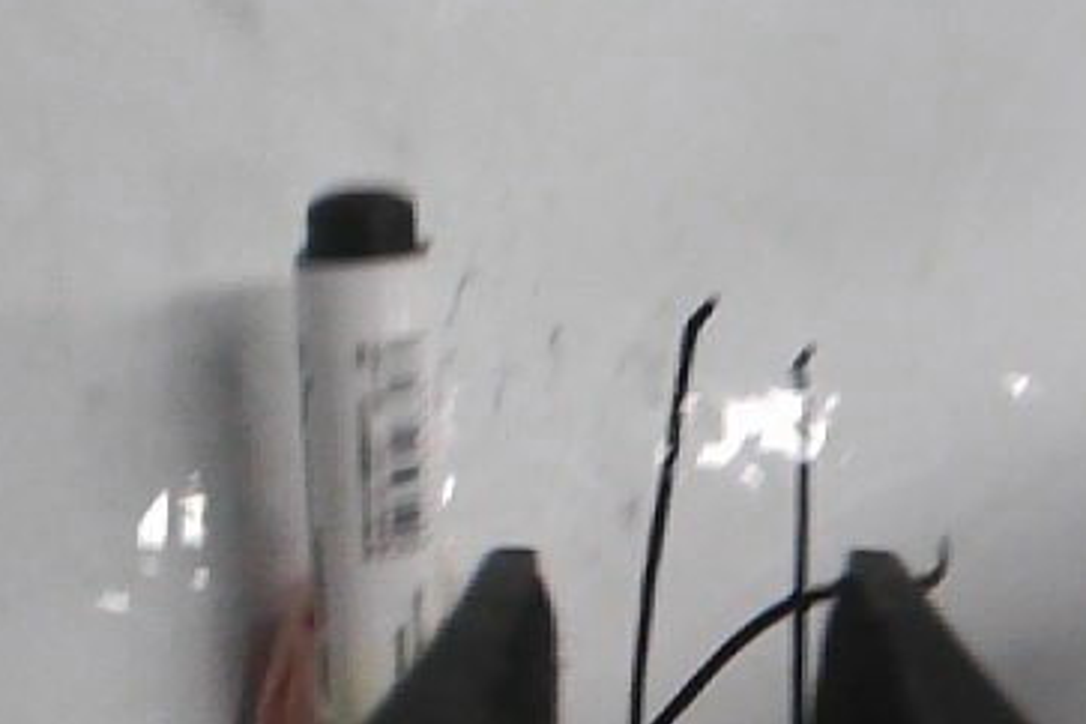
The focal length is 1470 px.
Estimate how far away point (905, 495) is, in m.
0.260
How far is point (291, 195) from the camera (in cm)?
19.8
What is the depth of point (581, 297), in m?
0.223
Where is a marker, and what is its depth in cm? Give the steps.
Pixel: (369, 372)
Opposite edges: (305, 467), (439, 459)
Size in the image = sqrt((439 - 305)**2 + (467 - 459)**2) = 134 px
Real size ~ 1.6 cm
Distance from the camera = focal length * real size / size in the image = 1470 * 1.6 / 134 = 17.6 cm
